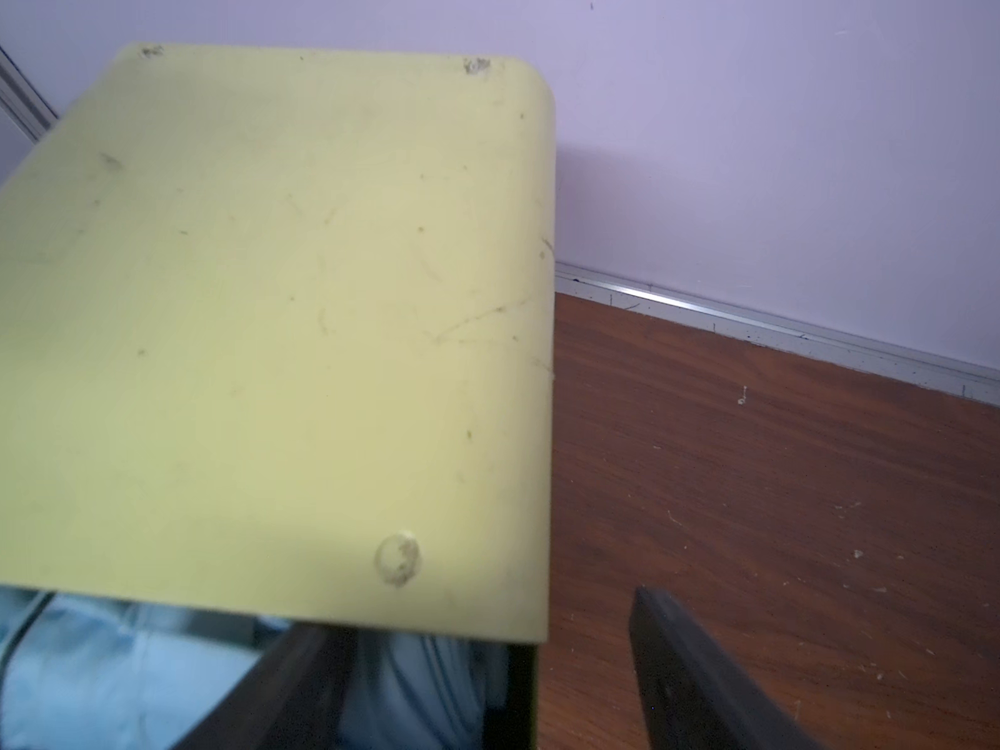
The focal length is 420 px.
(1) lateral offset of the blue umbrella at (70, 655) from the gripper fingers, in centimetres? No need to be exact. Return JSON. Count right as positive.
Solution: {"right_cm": -8}
